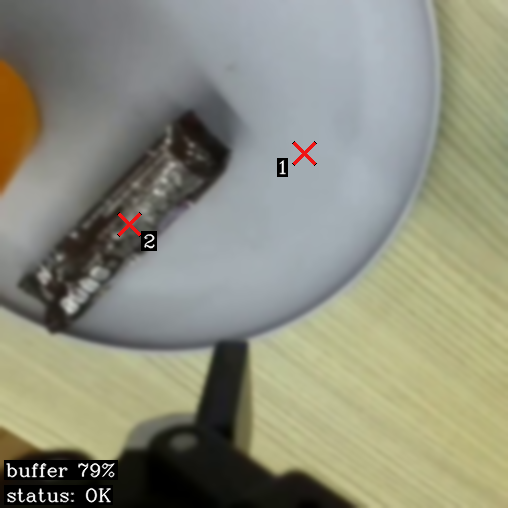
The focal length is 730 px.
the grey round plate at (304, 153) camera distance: 34 centimetres
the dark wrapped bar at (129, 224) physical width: 3 centimetres
